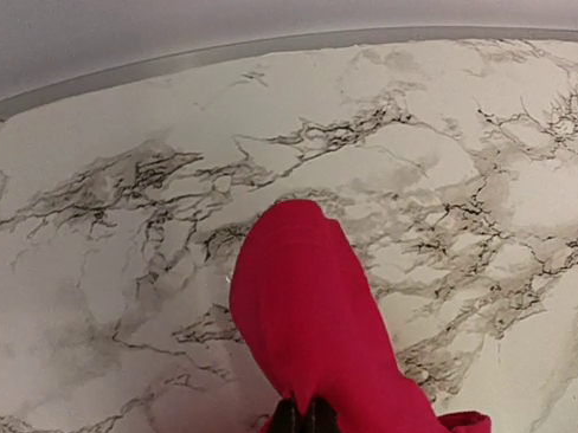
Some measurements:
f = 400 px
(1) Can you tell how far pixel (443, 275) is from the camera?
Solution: roughly 8.8 inches
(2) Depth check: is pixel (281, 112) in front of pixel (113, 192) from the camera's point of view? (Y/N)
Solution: N
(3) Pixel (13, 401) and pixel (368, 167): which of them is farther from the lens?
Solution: pixel (368, 167)
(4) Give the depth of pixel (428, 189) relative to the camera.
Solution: roughly 9.5 inches
